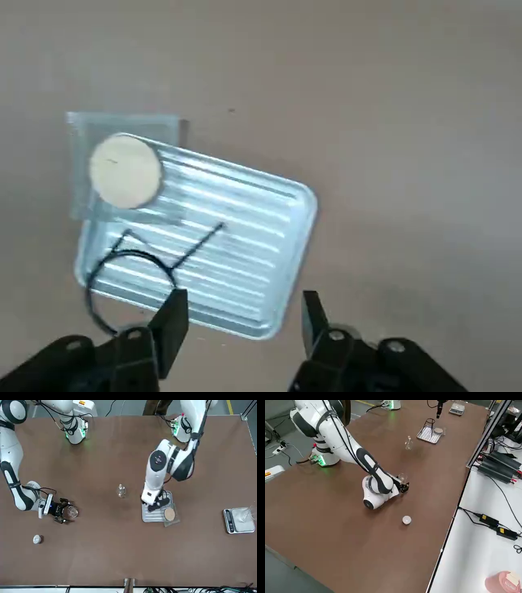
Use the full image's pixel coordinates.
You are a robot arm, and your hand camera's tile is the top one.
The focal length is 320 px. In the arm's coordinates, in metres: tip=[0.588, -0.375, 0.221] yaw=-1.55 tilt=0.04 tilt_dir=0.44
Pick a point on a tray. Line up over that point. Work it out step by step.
Tray: at (254, 246)
Where the gripper would land: (261, 226)
Offset right in the image ≈ -0.009 m
Offset up in the image ≈ -0.024 m
Image right, in the arm's axes = (cos(yaw), sin(yaw)) = (cos(-1.55), sin(-1.55)) = (0.021, -1.000)
Image up, in the arm's axes = (-sin(yaw), cos(yaw)) = (1.000, 0.021)
Move = offset right × image right + offset up × image up = -0.009 × (0.021, -1.000) + (-0.024) × (1.000, 0.021) = (-0.024, 0.008) m
Target = tip + move = (0.588, -0.375) + (-0.024, 0.008) = (0.564, -0.367) m
Length of the move = √((-0.024)² + 0.008²) = 0.025 m
Lined up to begin with (within 0.02 m)? 0.025 ≥ 0.02, so no
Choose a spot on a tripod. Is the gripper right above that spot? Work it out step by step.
Tripod: at (131, 252)
Where the gripper would land: (261, 226)
Offset right in the image ≈ -0.159 m
Offset up in the image ≈ -0.033 m
Image right, in the arm's axes = (cos(yaw), sin(yaw)) = (cos(-1.55), sin(-1.55)) = (0.021, -1.000)
Image up, in the arm's axes = (-sin(yaw), cos(yaw)) = (1.000, 0.021)
Move = offset right × image right + offset up × image up = -0.159 × (0.021, -1.000) + (-0.033) × (1.000, 0.021) = (-0.036, 0.158) m
Target = tip + move = (0.588, -0.375) + (-0.036, 0.158) = (0.552, -0.217) m
Length of the move = √((-0.036)² + 0.158²) = 0.162 m
Lined up (within 0.02 m)? 0.162 ≥ 0.02, so no
